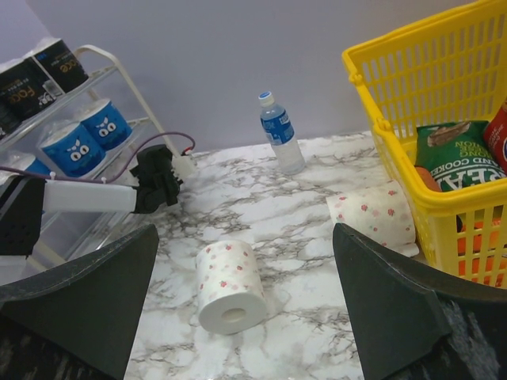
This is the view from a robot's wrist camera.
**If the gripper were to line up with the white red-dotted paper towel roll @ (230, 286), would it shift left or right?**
left

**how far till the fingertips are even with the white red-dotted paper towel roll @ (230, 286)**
11.0 centimeters

